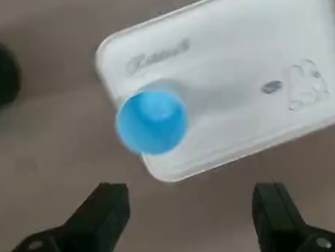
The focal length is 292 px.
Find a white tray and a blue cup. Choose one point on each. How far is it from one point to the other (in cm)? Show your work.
White tray: pixel (225, 73), depth ≈ 39.0 cm
Blue cup: pixel (152, 120), depth ≈ 38.5 cm
Difference across the image ≈ 11.5 cm
Depth difference = 39.0 - 38.5 = 0.5 cm
Distance = √(difference across the image² + depth difference²) = √(11.5² + 0.5²) = 11.5 cm
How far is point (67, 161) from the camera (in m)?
0.408
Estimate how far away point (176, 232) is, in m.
0.456
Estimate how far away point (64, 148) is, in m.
0.402
